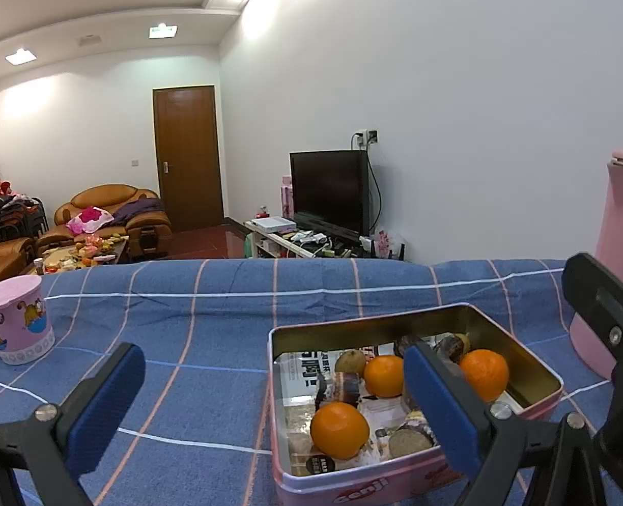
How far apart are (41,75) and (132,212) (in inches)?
103.66

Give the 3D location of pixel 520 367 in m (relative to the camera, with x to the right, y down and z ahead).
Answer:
(0.174, 0.091, 0.200)

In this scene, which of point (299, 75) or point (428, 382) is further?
point (299, 75)

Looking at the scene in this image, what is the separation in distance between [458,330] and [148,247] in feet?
10.557

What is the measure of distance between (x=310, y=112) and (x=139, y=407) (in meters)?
2.221

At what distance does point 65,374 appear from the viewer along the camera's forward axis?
0.723 feet

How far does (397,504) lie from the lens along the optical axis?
0.134 m

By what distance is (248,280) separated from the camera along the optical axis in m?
0.338

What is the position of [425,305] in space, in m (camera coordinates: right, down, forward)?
(0.123, 0.055, 0.316)

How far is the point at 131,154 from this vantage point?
11.468 feet

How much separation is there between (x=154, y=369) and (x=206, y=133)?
14.234ft

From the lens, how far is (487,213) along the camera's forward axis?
43.37 inches

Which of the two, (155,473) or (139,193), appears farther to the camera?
(139,193)

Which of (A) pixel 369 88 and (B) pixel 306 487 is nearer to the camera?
(B) pixel 306 487

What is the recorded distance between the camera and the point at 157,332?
0.996 feet

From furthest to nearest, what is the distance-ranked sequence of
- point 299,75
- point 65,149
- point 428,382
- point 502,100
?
point 65,149
point 299,75
point 502,100
point 428,382

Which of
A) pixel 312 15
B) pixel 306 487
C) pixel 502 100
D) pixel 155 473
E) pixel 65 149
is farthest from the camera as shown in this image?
pixel 65 149

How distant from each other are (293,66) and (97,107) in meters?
2.866

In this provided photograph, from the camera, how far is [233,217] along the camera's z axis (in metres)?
4.202

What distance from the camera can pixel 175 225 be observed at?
403.1 cm

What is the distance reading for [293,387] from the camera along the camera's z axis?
0.244m

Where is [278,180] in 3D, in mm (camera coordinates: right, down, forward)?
(-293, -650, 2754)

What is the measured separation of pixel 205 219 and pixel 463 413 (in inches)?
177.46
